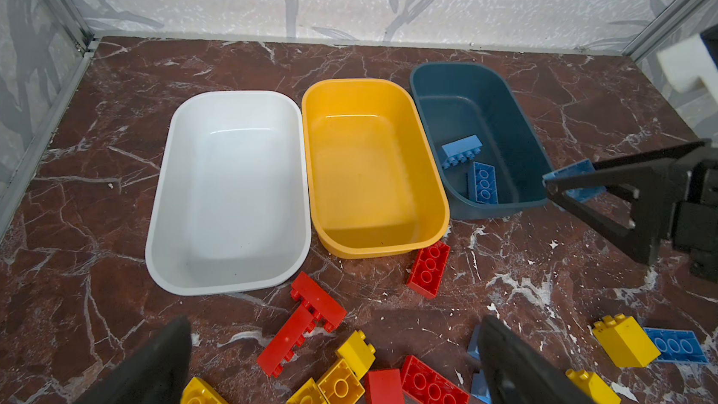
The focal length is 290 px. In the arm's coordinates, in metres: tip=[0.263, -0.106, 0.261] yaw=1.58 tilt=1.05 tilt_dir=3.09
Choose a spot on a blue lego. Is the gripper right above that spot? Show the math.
Blue lego: pixel (482, 183)
Going straight down, the gripper lands at: (304, 363)
Error right in the image ≈ 0.245 m
Error up in the image ≈ 0.203 m
Image right, in the arm's axes = (cos(yaw), sin(yaw)) = (cos(1.58), sin(1.58)) = (-0.009, 1.000)
Image up, in the arm's axes = (-sin(yaw), cos(yaw)) = (-1.000, -0.009)
Move = error right × image right + error up × image up = 0.245 × (-0.009, 1.000) + 0.203 × (-1.000, -0.009) = (-0.205, 0.243) m
Target = tip + move = (0.263, -0.106) + (-0.205, 0.243) = (0.058, 0.137) m
Length of the move = √((-0.205)² + 0.243²) = 0.318 m
Lined up (within 0.02 m)? 0.318 ≥ 0.02, so no
